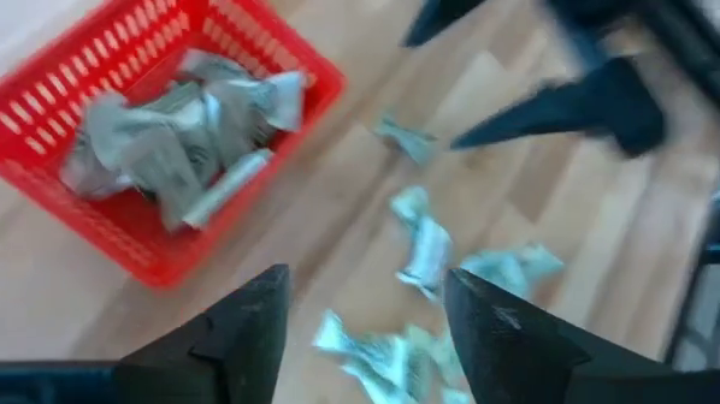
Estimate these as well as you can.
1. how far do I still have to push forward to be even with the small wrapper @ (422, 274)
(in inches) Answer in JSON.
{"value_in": 5.7}
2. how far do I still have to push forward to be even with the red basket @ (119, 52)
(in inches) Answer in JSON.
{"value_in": 5.2}
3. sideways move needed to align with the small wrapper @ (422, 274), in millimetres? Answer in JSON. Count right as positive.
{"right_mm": 48}
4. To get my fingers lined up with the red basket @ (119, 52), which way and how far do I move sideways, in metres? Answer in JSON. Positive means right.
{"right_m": -0.129}
